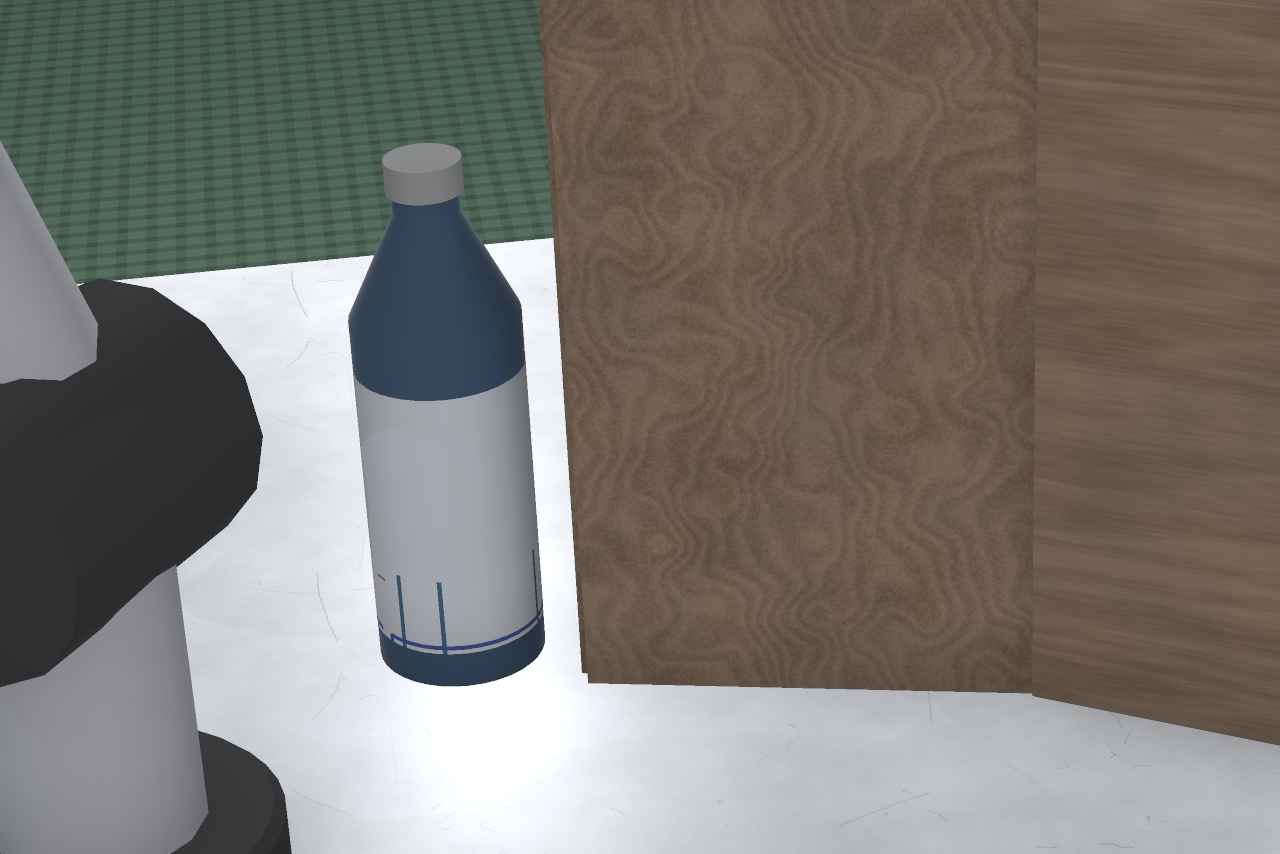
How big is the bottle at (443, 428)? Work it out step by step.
True span: about 21.8 cm
Endpoints: (421, 143), (463, 685)
Span in pixels = sqrt((463 - 421)^2 + (685 - 143)^2) = 544 px
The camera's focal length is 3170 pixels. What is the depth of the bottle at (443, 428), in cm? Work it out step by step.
Distance = focal length * true span / span in pixels = 3170 * 21.8 / 544 = 127.0 cm
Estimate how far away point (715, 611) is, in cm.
123.5
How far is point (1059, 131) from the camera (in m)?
1.118
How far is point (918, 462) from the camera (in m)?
1.195
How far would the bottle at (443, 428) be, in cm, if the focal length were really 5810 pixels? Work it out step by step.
Distance = focal length * true span / span in pixels = 5810 * 21.8 / 544 = 232.8 cm
